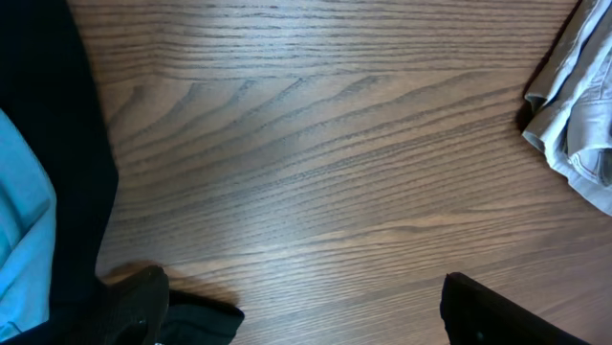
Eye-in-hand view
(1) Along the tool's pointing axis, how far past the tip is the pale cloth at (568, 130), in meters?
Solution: 0.186 meters
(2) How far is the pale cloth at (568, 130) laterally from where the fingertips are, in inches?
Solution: right by 8.9 inches
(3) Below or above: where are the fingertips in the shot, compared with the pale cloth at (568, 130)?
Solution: below
